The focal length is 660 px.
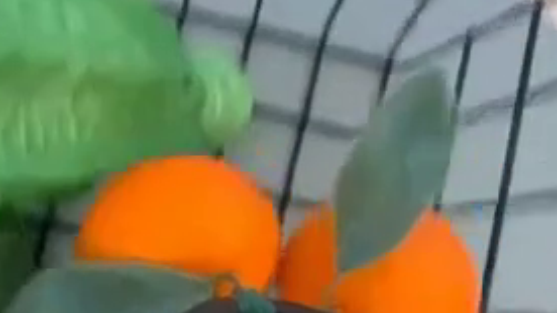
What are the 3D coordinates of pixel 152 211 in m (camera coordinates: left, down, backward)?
(0.026, 0.011, -0.131)

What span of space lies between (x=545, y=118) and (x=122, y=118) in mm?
167

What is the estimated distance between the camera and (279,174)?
23.3 cm

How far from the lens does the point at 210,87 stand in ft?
0.601

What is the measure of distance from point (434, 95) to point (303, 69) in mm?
116

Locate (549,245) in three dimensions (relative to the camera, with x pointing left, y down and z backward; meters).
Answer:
(-0.094, 0.032, -0.241)

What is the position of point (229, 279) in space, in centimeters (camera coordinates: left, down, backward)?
(1.0, 2.4, -12.5)

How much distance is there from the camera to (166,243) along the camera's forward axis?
0.128m

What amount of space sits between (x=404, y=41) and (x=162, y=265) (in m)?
0.152

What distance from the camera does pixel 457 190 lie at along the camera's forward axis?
23.8cm

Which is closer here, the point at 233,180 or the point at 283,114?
the point at 233,180

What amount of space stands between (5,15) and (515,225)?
18.6 cm

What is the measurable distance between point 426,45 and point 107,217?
15.3 cm

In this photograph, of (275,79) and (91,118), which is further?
(275,79)

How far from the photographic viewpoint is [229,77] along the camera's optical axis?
0.638 feet

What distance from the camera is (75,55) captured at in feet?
0.445

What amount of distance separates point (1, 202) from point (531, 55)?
18.3 centimetres

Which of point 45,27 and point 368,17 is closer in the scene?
point 45,27

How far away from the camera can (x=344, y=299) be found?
0.125 metres

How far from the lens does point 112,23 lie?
149mm

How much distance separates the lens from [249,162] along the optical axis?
23.4cm
